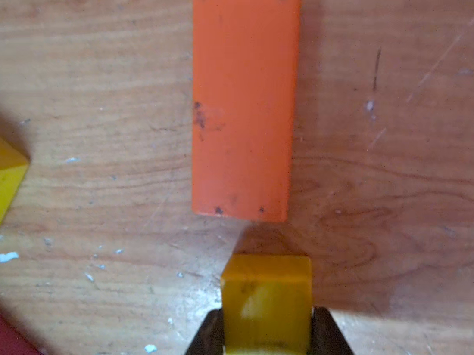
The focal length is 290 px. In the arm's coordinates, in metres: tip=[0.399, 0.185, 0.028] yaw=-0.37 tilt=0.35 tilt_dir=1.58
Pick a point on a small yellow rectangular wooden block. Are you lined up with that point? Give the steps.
Small yellow rectangular wooden block: at (266, 288)
Going straight down, the gripper lands at: (271, 325)
Offset right in the picture: about 0.000 m
Offset up in the picture: about 0.016 m
Picture right, in the arm's axes = (cos(yaw), sin(yaw)) = (cos(-0.37), sin(-0.37)) = (0.932, -0.362)
Picture up, in the arm's axes = (-sin(yaw), cos(yaw)) = (0.362, 0.932)
Move = offset right * picture right + offset up * picture up = 0.000 * (0.932, -0.362) + 0.016 * (0.362, 0.932) = (0.006, 0.015) m
Goal = tip + move = (0.399, 0.185) + (0.006, 0.015) = (0.405, 0.200) m
Distance to move = sqrt(0.006^2 + 0.015^2) = 0.016 m
Lined up (within 0.02 m)? 0.016 < 0.02, so yes
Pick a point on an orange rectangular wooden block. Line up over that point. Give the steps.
Orange rectangular wooden block: at (244, 100)
Going straight down, the gripper lands at: (271, 325)
Offset right in the picture: about -0.007 m
Offset up in the picture: about 0.067 m
Picture right, in the arm's axes = (cos(yaw), sin(yaw)) = (cos(-0.37), sin(-0.37)) = (0.932, -0.362)
Picture up, in the arm's axes = (-sin(yaw), cos(yaw)) = (0.362, 0.932)
Move = offset right * picture right + offset up * picture up = -0.007 * (0.932, -0.362) + 0.067 * (0.362, 0.932) = (0.018, 0.065) m
Goal = tip + move = (0.399, 0.185) + (0.018, 0.065) = (0.417, 0.250) m
Distance to move = sqrt(0.018^2 + 0.065^2) = 0.067 m
Lined up before the move (within 0.02 m)? 0.067 >= 0.02, so no
